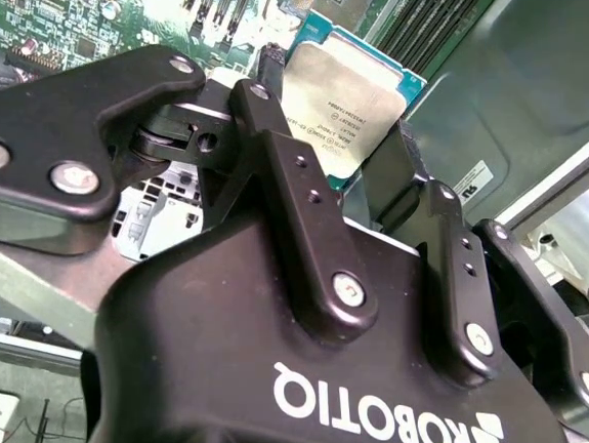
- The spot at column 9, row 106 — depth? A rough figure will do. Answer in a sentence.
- The distance between the lens and the spot at column 9, row 106 is 6 cm.
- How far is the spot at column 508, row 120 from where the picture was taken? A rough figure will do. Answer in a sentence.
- The camera's distance to the spot at column 508, row 120 comes out to 21 cm.
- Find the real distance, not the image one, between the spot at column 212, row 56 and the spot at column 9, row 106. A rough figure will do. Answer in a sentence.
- Going straight from the spot at column 212, row 56 to the spot at column 9, row 106 covers 24 cm.
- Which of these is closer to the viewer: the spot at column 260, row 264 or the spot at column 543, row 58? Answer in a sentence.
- The spot at column 260, row 264 and the spot at column 543, row 58 differ in depth, and the closer of them is the spot at column 260, row 264.
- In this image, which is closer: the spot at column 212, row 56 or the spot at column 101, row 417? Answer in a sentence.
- Looking at the spot at column 212, row 56 and the spot at column 101, row 417, what sits nearer the lens is the spot at column 101, row 417.
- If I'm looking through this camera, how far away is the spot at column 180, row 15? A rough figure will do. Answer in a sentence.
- The spot at column 180, row 15 sits 26 cm from the camera.
